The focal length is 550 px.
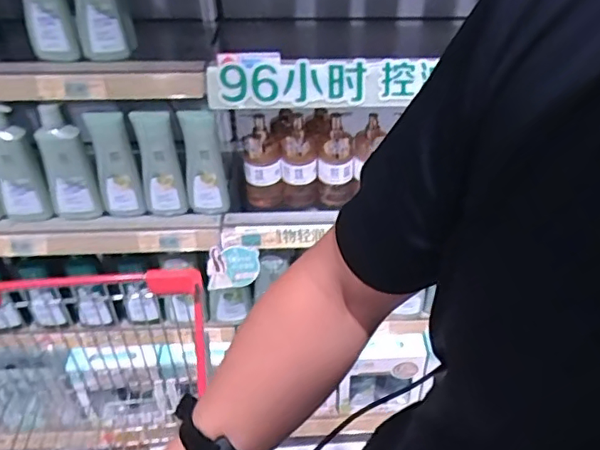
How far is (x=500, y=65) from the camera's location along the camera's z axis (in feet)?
0.832

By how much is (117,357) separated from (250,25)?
79.8 cm

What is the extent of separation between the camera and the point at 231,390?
0.421m

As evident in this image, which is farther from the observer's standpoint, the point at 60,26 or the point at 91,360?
the point at 91,360

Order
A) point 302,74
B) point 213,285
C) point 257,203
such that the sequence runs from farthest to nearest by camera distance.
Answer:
point 257,203 > point 213,285 > point 302,74

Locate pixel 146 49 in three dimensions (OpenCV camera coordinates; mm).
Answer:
(-290, -334, 1078)

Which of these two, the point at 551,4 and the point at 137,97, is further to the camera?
the point at 137,97

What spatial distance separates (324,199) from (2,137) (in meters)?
0.623

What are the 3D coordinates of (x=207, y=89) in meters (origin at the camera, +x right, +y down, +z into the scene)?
(-0.163, -0.240, 0.993)

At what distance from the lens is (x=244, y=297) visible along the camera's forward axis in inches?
49.32

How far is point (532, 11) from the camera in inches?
9.59

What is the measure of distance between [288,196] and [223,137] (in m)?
0.285

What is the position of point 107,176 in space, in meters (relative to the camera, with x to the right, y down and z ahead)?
(-0.368, -0.092, 1.094)

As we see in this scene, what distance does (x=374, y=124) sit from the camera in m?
1.101

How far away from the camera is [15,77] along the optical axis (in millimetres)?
1027

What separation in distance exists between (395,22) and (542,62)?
1.072 m

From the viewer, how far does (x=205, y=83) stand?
3.383 ft

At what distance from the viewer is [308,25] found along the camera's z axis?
1.222 meters

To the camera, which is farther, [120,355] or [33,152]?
[120,355]

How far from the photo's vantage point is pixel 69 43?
1.035 metres

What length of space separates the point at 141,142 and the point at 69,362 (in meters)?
0.543

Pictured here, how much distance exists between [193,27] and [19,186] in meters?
0.483

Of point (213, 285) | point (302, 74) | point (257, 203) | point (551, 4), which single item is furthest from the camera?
point (257, 203)
